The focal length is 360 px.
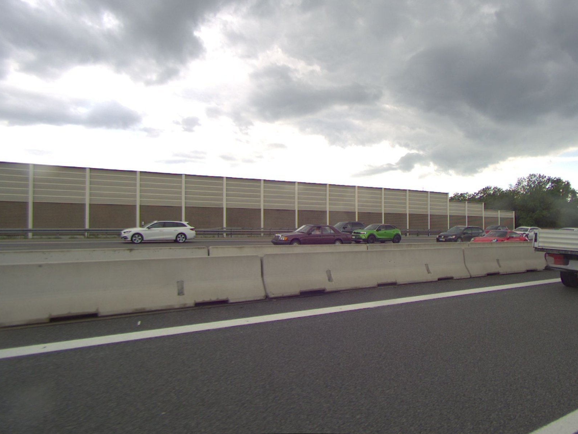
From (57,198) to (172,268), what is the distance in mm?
30799

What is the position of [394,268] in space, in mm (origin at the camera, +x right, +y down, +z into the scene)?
(2528, 1174, 8398)

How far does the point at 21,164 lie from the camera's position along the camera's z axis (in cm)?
3021

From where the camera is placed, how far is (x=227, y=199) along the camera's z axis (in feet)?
121

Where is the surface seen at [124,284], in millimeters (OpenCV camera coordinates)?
(-2563, 1011, 5687)

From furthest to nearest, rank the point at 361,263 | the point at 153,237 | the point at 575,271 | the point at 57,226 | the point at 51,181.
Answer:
the point at 51,181 > the point at 57,226 > the point at 153,237 > the point at 361,263 > the point at 575,271

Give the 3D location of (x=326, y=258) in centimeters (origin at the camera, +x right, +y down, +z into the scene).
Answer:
(80, 84, 755)

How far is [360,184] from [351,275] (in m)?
36.8

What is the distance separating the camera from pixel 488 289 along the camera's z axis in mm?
7368

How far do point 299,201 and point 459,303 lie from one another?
34.0m

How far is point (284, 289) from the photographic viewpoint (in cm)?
679

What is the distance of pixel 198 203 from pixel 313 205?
12.8m

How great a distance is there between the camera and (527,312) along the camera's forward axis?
18.4 feet

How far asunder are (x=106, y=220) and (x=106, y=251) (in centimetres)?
2568

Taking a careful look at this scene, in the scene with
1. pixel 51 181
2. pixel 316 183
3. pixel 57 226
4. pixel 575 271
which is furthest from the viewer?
pixel 316 183

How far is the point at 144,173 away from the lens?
111 feet

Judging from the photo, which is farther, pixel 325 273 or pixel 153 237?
pixel 153 237

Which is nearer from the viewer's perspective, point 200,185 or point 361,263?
point 361,263

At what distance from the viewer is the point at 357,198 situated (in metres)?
43.3

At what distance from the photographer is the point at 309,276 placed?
7.27 metres

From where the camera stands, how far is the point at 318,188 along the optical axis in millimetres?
41132

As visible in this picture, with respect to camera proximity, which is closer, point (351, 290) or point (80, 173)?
point (351, 290)

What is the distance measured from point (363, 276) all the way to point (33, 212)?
3199 cm
